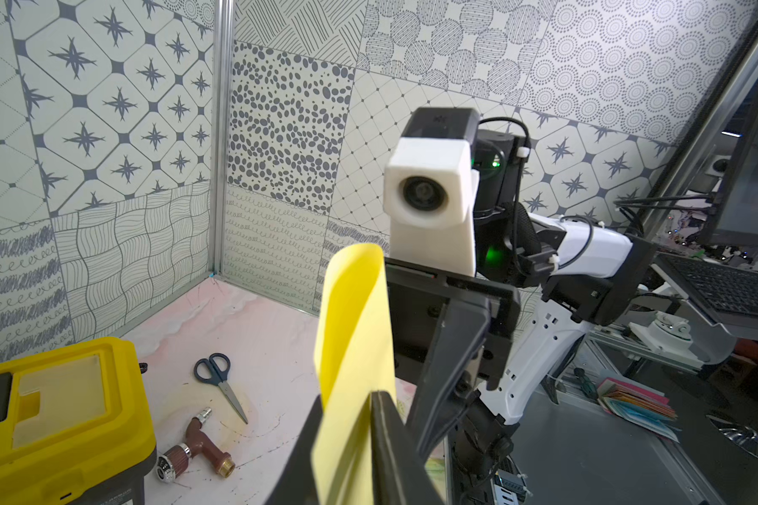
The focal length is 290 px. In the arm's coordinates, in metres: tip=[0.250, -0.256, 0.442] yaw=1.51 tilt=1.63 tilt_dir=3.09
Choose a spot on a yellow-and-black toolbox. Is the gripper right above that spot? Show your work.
Yellow-and-black toolbox: pixel (39, 417)
Spot straight below the gripper: (352, 408)
Gap right in the picture: about -0.293 m
Gap up in the picture: about 0.139 m, ignoring height (the point only appears below the landing spot because of the viewpoint)
Picture right, in the arm's axes = (cos(yaw), sin(yaw)) = (cos(1.51), sin(1.51)) = (0.061, 0.998)
Picture up, in the arm's axes = (-sin(yaw), cos(yaw)) = (-0.998, 0.061)
Move = gap right * picture right + gap up * picture up = -0.293 * (0.061, 0.998) + 0.139 * (-0.998, 0.061) = (-0.157, -0.284) m
New position = tip + move = (0.250, -0.256) + (-0.157, -0.284) = (0.093, -0.540) m
Length of the move = sqrt((-0.157)^2 + (-0.284)^2) = 0.325 m
Lined up (within 0.02 m)? 0.325 >= 0.02, so no
